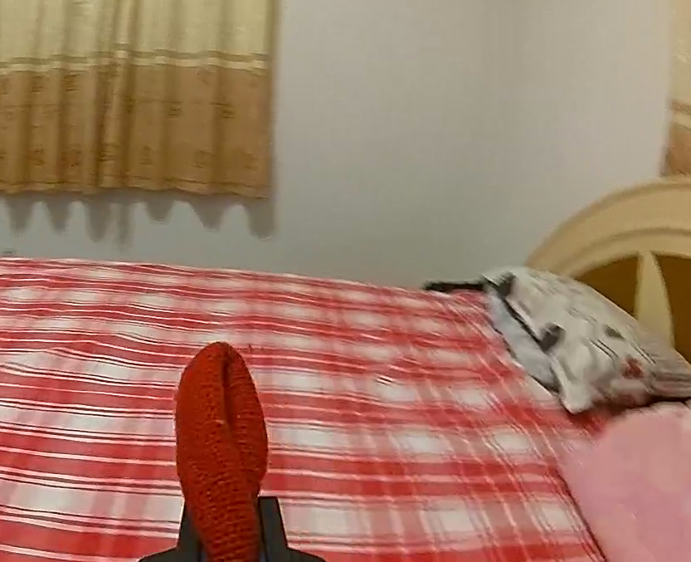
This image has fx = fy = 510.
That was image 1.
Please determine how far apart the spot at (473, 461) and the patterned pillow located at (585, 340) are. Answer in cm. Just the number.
39.6

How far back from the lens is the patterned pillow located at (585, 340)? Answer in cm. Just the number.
90.8

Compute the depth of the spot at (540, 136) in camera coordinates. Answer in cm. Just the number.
171.8

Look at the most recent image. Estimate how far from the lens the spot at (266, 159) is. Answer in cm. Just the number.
191.9

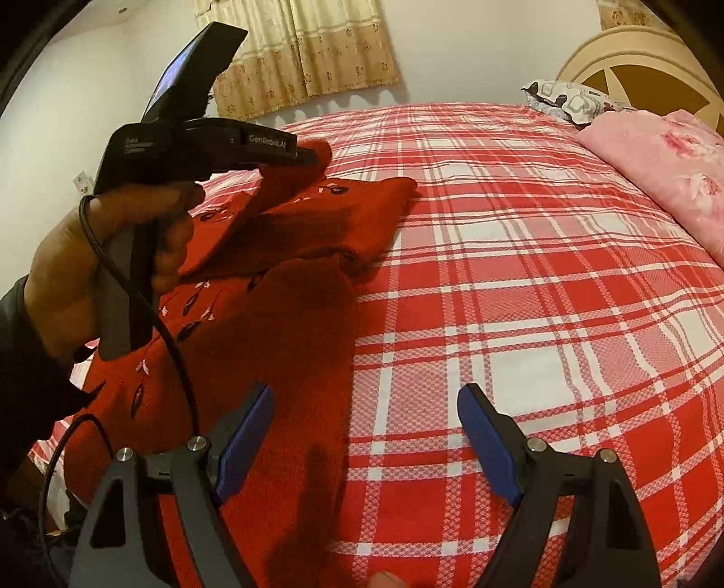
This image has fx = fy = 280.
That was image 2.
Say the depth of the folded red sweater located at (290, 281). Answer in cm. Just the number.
19.5

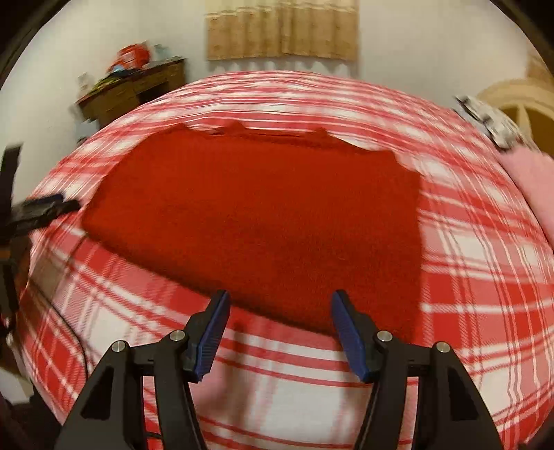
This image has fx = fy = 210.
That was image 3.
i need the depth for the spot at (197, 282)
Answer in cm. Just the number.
14.4

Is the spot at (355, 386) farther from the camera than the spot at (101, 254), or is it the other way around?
spot at (101, 254)

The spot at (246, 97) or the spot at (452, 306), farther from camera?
spot at (246, 97)

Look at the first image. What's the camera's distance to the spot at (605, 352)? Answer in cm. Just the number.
86.8

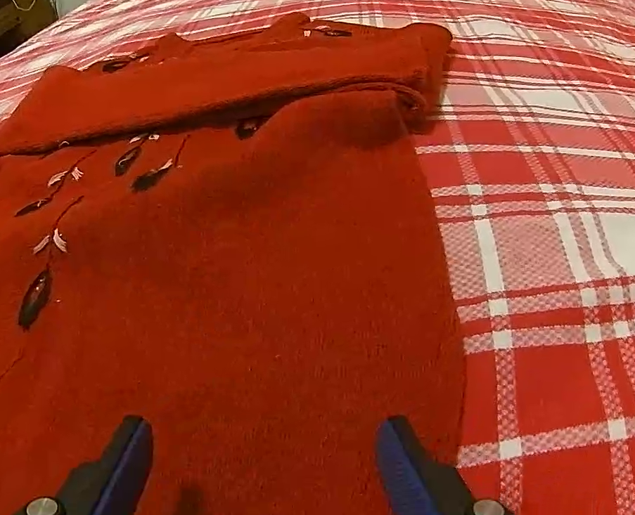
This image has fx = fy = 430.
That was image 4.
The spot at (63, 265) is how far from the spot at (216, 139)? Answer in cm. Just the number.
11.2

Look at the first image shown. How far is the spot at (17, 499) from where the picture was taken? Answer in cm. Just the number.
42.8

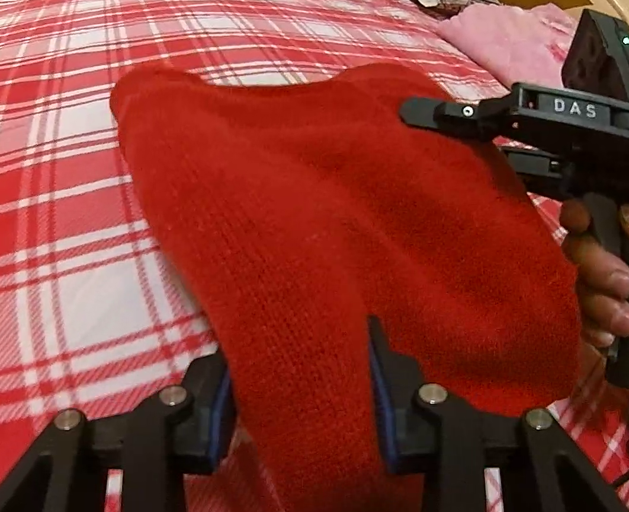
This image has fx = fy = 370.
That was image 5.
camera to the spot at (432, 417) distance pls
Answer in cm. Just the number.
7.4

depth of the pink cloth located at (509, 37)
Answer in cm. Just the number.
56.3

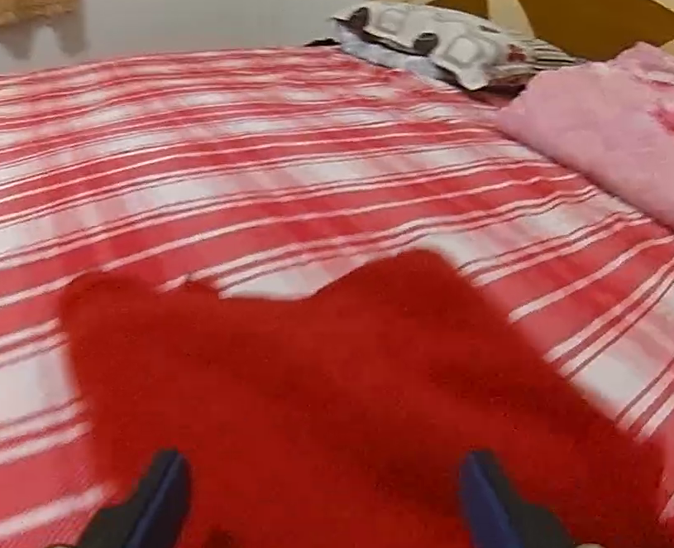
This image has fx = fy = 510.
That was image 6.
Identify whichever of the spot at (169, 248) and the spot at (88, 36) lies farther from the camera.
spot at (88, 36)

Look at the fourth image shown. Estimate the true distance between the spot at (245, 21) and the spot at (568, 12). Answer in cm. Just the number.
41.0

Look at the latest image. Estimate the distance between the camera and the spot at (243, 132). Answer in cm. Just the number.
58.3

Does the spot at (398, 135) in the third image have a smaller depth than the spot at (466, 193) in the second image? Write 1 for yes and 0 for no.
0

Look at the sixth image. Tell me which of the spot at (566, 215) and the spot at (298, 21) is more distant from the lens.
spot at (298, 21)

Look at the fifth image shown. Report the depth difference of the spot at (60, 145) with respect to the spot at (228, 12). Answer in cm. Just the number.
-21.5

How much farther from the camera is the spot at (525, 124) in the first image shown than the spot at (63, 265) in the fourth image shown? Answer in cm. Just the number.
164.7

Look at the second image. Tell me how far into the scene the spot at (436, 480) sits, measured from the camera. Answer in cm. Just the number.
10.4

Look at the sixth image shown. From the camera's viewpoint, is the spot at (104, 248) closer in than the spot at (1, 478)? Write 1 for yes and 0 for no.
0

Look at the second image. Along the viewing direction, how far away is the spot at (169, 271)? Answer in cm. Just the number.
13.1

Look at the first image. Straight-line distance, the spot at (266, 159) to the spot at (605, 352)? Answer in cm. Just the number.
143.0

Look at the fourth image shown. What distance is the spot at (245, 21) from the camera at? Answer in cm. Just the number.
44.4

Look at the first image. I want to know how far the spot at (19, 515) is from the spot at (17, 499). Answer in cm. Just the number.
2.8

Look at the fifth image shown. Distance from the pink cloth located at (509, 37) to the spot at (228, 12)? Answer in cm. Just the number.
55.7

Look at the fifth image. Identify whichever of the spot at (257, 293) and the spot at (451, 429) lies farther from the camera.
spot at (257, 293)

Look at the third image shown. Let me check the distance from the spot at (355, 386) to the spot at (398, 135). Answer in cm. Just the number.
41.1

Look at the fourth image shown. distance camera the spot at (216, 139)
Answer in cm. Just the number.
24.0

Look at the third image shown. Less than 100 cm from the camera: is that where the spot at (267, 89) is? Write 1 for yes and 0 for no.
1

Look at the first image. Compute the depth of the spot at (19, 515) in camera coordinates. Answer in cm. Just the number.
40.7

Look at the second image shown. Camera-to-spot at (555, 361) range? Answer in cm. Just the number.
12.3

